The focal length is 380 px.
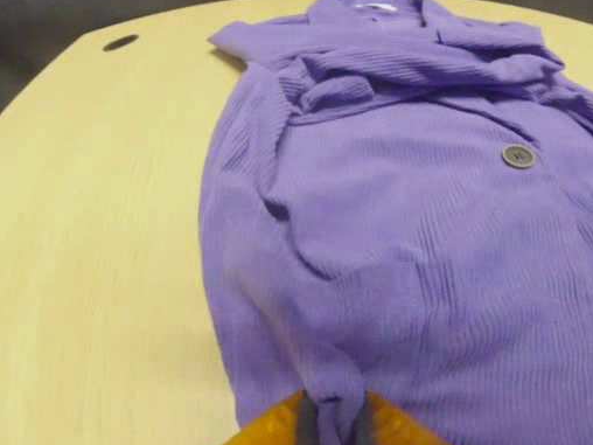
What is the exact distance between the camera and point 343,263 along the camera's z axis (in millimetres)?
172

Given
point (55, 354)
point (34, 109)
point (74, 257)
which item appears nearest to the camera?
point (55, 354)

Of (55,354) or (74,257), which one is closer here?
(55,354)

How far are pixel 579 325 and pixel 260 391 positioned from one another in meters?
0.148

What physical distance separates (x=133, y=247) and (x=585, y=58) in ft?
1.953

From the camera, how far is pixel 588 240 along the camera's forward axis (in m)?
0.165

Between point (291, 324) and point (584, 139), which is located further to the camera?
point (584, 139)

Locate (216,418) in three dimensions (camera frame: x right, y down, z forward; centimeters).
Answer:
(-3.7, 9.6, 14.0)

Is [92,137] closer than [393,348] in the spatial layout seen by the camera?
No

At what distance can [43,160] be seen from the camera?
292 millimetres

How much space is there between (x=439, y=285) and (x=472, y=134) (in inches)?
5.37

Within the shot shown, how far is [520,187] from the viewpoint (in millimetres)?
191

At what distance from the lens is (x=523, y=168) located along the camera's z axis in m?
0.201

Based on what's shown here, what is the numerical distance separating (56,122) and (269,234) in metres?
0.333

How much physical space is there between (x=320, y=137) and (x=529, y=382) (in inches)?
7.91

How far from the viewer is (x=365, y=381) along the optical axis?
0.440 ft

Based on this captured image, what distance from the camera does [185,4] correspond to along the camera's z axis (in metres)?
0.572

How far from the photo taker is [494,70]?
237mm

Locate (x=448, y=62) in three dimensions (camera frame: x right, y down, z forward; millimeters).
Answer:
(108, -137, 236)

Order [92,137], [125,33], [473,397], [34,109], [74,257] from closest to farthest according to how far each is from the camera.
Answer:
1. [473,397]
2. [74,257]
3. [92,137]
4. [34,109]
5. [125,33]

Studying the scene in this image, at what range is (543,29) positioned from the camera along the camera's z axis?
17.08 inches

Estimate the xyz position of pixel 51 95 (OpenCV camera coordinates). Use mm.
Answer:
(-333, -199, 398)

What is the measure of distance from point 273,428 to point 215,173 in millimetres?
155
